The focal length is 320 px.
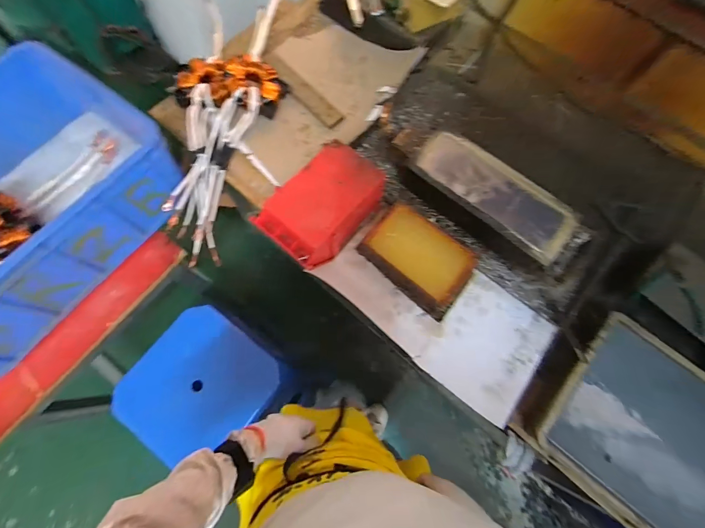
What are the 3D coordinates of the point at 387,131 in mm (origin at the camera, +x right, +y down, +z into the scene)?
(83, -315, 768)

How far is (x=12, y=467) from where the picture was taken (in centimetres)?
128.8

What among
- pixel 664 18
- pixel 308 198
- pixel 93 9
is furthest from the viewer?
pixel 93 9

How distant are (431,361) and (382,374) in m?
0.797

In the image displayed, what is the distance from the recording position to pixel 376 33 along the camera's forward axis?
83.2cm

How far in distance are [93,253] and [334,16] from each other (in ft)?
2.937

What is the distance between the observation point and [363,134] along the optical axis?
78.1 centimetres

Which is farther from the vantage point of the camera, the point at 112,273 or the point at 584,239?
the point at 112,273

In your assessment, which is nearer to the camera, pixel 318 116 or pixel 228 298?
pixel 318 116

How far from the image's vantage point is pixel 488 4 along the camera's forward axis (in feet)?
2.810

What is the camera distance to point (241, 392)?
0.725 metres

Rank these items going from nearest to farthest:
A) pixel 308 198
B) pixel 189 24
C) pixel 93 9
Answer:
pixel 308 198
pixel 189 24
pixel 93 9

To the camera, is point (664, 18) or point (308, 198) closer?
point (308, 198)

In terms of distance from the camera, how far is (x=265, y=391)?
71.6cm

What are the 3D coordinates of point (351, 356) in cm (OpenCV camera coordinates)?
(-0.3, 38.9, 135.2)

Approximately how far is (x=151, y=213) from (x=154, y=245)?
0.075 metres

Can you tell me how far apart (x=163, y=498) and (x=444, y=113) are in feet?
3.020

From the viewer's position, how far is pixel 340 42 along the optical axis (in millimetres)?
930

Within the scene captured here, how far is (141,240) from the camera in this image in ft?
2.543

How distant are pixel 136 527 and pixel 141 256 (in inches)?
24.09

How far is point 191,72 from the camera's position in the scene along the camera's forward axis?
0.830 metres

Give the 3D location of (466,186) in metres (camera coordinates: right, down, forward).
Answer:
(0.240, -0.164, 0.682)

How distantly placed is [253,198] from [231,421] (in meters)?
0.503
